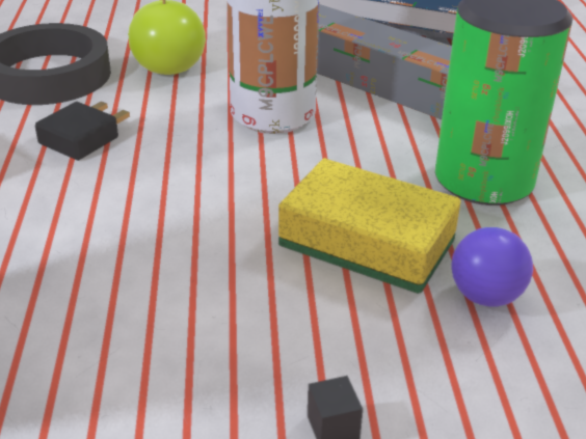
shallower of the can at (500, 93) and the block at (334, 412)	block
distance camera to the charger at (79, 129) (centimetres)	56.2
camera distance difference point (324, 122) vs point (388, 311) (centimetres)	16.4
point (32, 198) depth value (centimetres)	52.8
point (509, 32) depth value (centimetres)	45.7
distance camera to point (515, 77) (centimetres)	47.1
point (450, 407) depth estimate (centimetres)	39.5
